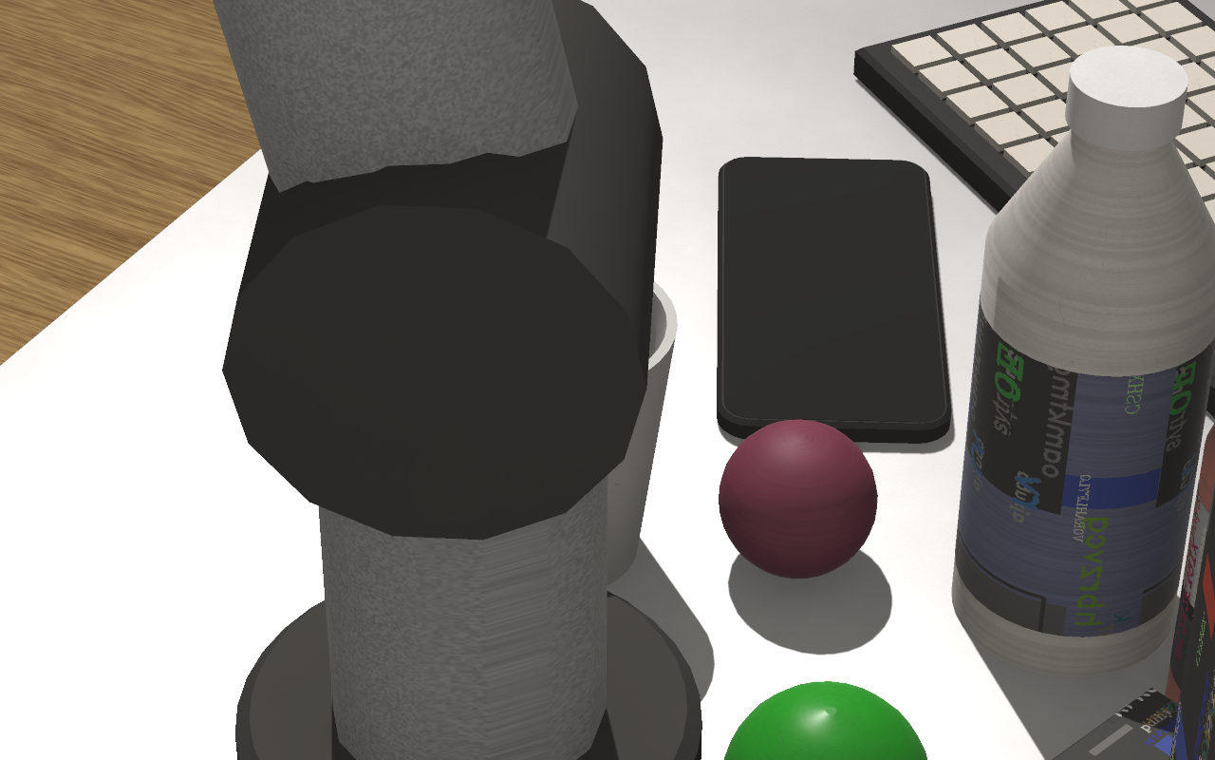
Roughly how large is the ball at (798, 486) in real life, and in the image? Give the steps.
Physical size: about 4.5 cm
Opposite edges: (798, 420), (798, 578)
Apparent size = 578 - 420 = 158 px
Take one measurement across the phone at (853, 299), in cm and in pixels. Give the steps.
Physical size: about 7.3 cm
Opposite edges: (718, 299), (941, 300)
Apparent size = sqrt((941 - 718)^2 + (300 - 299)^2) = 223 px
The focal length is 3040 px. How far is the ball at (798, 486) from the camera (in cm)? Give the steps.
Depth = focal length * physical size / apparent size = 3040 * 4.5 / 158 = 86.6 cm
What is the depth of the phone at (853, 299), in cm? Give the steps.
Depth = focal length * physical size / apparent size = 3040 * 7.3 / 223 = 99.5 cm
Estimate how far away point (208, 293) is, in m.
1.00
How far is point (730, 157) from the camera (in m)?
1.07
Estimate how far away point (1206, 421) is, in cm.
95.3
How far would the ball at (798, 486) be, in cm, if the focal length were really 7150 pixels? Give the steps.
Depth = focal length * physical size / apparent size = 7150 * 4.5 / 158 = 203.6 cm
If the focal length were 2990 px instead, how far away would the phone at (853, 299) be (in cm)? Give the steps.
Depth = focal length * physical size / apparent size = 2990 * 7.3 / 223 = 97.9 cm
